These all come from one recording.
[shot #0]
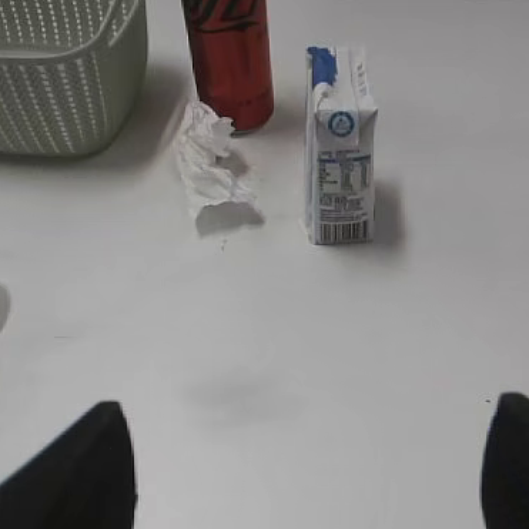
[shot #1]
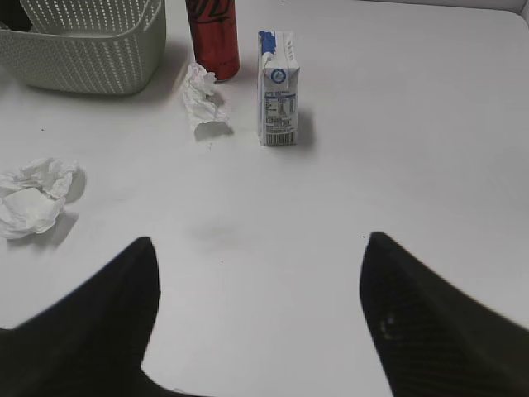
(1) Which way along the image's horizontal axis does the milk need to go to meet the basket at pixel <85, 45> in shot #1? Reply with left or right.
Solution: left
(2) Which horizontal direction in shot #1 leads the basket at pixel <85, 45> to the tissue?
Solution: right
